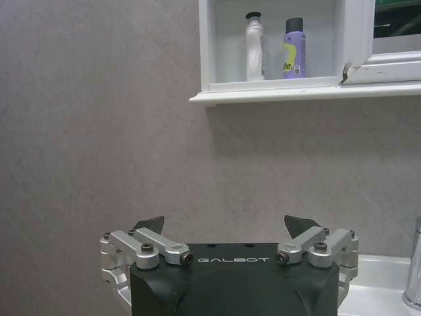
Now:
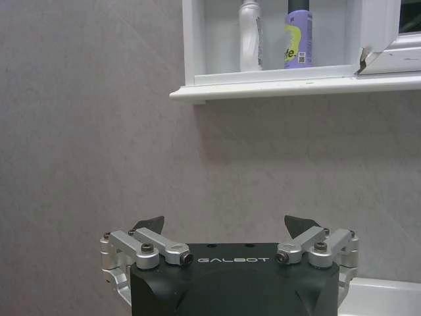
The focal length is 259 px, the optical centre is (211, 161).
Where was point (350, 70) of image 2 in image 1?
[335, 80]
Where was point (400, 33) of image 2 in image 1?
[373, 52]
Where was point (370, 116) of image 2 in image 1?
[354, 117]
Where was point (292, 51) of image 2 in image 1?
[289, 64]
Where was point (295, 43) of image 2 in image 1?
[291, 58]
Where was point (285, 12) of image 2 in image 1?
[284, 32]
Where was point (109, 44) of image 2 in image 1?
[133, 55]
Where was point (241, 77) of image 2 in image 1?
[247, 85]
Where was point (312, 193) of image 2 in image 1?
[307, 182]
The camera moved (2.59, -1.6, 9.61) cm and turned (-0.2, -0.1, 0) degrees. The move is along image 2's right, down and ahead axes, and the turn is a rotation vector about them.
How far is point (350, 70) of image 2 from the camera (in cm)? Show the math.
In image 1: (335, 80)
Lens distortion: small
With the camera's turn undone = (335, 80) rotated by (0.2, 0.1, 0) degrees = (336, 79)
Shift in x = 336 − 350 = -14 px
Pixels from centre = 336 − 211 = 125 px
Depth = (focal length × move right − pixels from centre × move ahead) ÷ shift = (259 × 2.59 − 125 × 9.61) ÷ (-14) = (670.81 − 1201.25) ÷ (-14) = -530.44 ÷ (-14) = 37.9 cm
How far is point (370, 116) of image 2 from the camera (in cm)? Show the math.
In image 1: (354, 117)
Lens distortion: small
With the camera's turn undone = (354, 117) rotated by (0.2, 0.1, 0) degrees = (355, 116)
Shift in x = 355 − 370 = -15 px
Pixels from centre = 355 − 211 = 144 px
Depth = (focal length × move right − pixels from centre × move ahead) ÷ shift = (259 × 2.59 − 144 × 9.61) ÷ (-15) = (670.81 − 1383.84) ÷ (-15) = -713.03 ÷ (-15) = 47.5 cm
